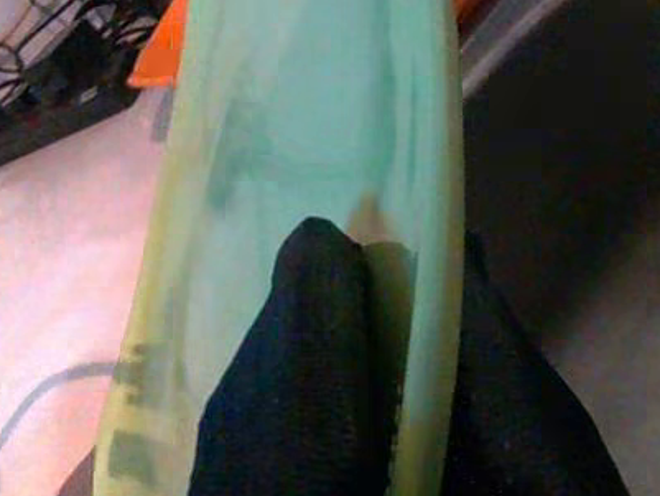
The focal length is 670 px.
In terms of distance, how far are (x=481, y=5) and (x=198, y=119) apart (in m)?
0.202

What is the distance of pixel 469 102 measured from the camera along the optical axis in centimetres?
30.8

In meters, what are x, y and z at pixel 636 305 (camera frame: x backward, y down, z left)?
(-0.380, 0.032, -0.177)

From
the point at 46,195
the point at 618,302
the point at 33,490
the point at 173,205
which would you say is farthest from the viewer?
the point at 46,195

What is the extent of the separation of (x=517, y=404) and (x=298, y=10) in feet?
0.377

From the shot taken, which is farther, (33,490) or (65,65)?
(65,65)

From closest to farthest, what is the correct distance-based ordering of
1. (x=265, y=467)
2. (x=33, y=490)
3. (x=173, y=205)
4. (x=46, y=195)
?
(x=265, y=467) → (x=173, y=205) → (x=33, y=490) → (x=46, y=195)

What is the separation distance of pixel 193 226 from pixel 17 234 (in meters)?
0.396

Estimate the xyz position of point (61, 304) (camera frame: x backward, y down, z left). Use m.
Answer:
(-0.407, 0.034, 0.165)

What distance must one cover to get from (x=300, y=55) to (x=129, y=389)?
0.130 meters

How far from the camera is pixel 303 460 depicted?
5.8 centimetres

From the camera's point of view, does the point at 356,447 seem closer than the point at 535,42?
Yes

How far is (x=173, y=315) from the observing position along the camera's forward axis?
210 millimetres

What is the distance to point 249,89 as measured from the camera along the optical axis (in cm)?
17.7

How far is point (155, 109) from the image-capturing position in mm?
536

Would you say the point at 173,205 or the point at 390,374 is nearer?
the point at 390,374

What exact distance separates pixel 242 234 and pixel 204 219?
0.028 metres

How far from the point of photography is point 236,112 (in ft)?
0.606

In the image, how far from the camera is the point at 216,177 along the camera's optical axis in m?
0.195

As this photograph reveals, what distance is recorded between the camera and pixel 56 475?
295mm

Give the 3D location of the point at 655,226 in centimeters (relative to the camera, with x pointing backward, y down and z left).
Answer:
(-38.0, -1.3, -19.0)

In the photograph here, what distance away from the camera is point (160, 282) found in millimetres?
221

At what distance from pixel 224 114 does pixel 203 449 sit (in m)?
0.141
